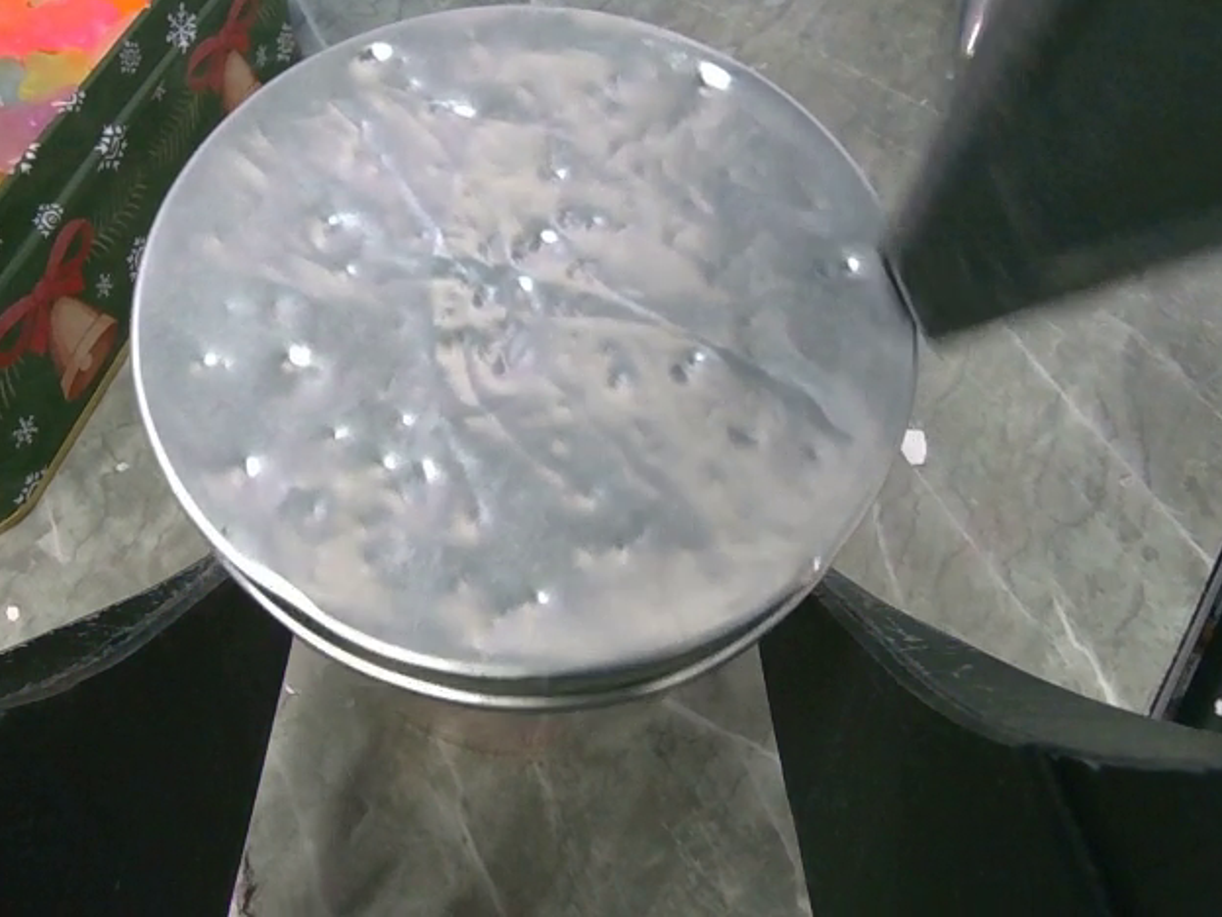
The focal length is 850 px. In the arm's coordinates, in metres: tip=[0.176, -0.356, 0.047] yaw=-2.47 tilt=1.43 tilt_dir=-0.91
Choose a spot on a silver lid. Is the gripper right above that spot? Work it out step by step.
Silver lid: at (523, 330)
Spot straight below the gripper: (531, 551)
Gap right in the image ≈ -0.006 m
Gap up in the image ≈ -0.006 m (measured in the arm's xy plane; from this camera angle, the point appears above the landing spot)
Image right, in the arm's axes = (cos(yaw), sin(yaw)) = (cos(-2.47), sin(-2.47)) = (-0.783, -0.622)
Image up, in the arm's axes = (-sin(yaw), cos(yaw)) = (0.622, -0.783)
Move = gap right · image right + gap up · image up = -0.006 · (-0.783, -0.622) + (-0.006) · (0.622, -0.783) = (0.001, 0.008) m
New position = tip + move = (0.176, -0.356) + (0.001, 0.008) = (0.177, -0.348) m
Length of the move = √(0.001² + 0.008²) = 0.008 m
Lined up (within 0.02 m)? 0.008 < 0.02, so yes
